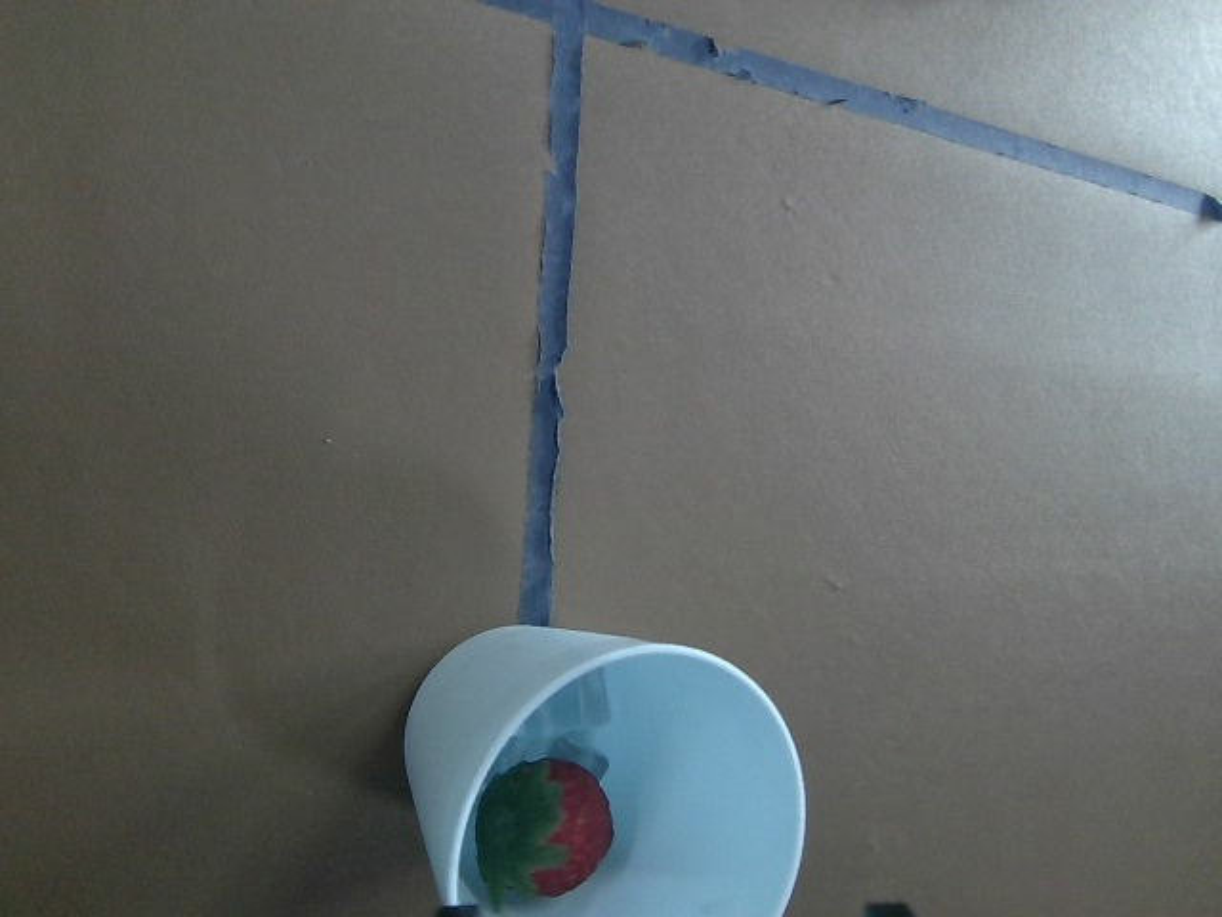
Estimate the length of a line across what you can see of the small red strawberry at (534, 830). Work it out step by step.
True span ≈ 3.4 cm
Endpoints: (477, 843), (609, 813)
Span in the image = √((609 − 477)² + (843 − 813)²) = 135 px
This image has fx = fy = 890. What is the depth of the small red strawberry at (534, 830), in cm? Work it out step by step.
Distance from the camera = focal length × true span ÷ span in the image = 890 × 3.4 ÷ 135 = 22.4 cm
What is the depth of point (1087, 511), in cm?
35.1
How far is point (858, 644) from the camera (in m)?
0.300
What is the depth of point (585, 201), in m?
0.255
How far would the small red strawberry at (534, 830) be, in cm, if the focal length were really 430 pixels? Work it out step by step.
Distance from the camera = focal length × true span ÷ span in the image = 430 × 3.4 ÷ 135 = 10.8 cm
